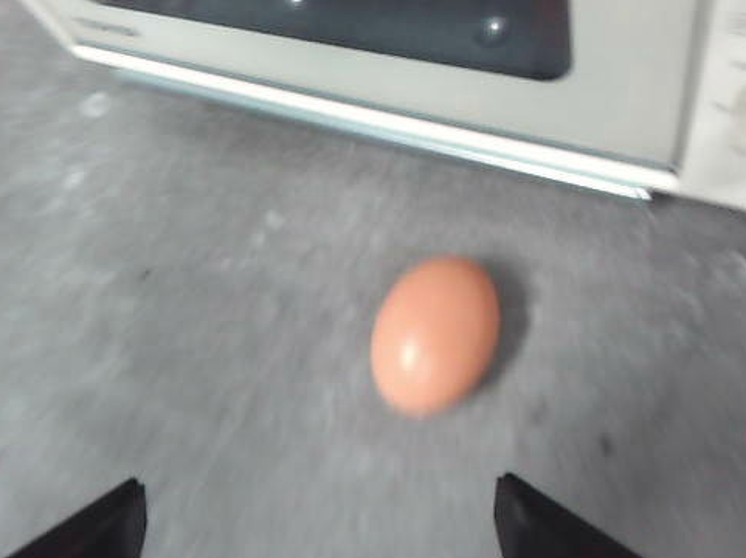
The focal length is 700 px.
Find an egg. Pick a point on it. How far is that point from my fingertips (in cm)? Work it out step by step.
Where the fingertips would meet: pixel (325, 498), depth ≈ 12.3 cm
Egg: pixel (436, 332), depth ≈ 24.2 cm
Forward = object depth − fingertip depth = 24.2 − 12.3 = 11.9 cm
Right of the fingertips ≈ 4.0 cm
Down from the fingertips ≈ -2.9 cm
Straight-line distance = √(forward² + right² + down²) = √(11.9² + 4.0² + (-2.9)²) = 12.9 cm
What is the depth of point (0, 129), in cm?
41.1
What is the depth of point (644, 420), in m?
0.243
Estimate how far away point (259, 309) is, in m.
0.310
